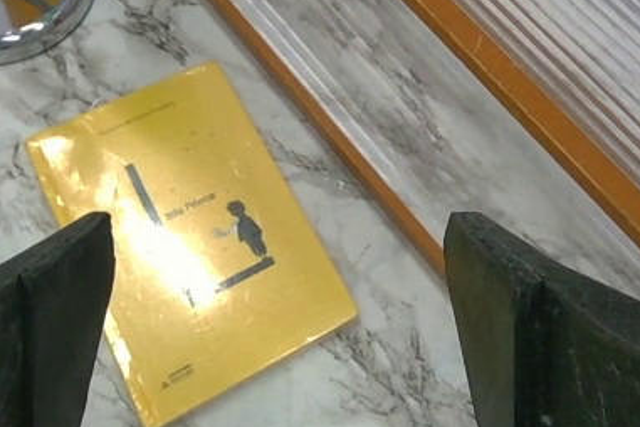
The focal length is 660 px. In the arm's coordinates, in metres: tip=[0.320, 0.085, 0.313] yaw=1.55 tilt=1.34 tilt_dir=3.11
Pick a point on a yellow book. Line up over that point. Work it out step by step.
Yellow book: pixel (227, 283)
Going straight down, the gripper lands at: (259, 381)
Gap right in the image: about -0.022 m
Gap up in the image: about 0.059 m
Image right, in the arm's axes = (cos(yaw), sin(yaw)) = (cos(1.55), sin(1.55)) = (0.021, 1.000)
Image up, in the arm's axes = (-sin(yaw), cos(yaw)) = (-1.000, 0.021)
Move = gap right * image right + gap up * image up = -0.022 * (0.021, 1.000) + 0.059 * (-1.000, 0.021) = (-0.059, -0.021) m
Target = tip + move = (0.320, 0.085) + (-0.059, -0.021) = (0.261, 0.064) m
Distance to move = sqrt((-0.059)^2 + (-0.021)^2) = 0.063 m
Lined up already (within 0.02 m)? 0.063 >= 0.02, so no
